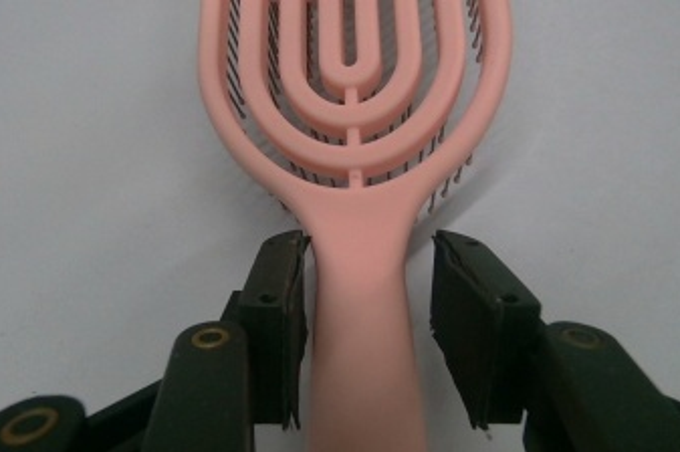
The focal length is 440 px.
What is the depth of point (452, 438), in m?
0.106
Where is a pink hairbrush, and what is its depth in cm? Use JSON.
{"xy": [325, 126], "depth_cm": 8.7}
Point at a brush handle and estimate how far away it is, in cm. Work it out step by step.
Pixel: (368, 428)
Endpoints: (313, 351), (412, 351)
Size in the image = 412 − 313 = 99 px
True size ≈ 1.8 cm
Distance from the camera = focal length × true size ÷ size in the image = 440 × 1.8 ÷ 99 = 8.0 cm
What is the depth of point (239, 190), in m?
0.128
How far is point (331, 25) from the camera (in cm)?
9.0
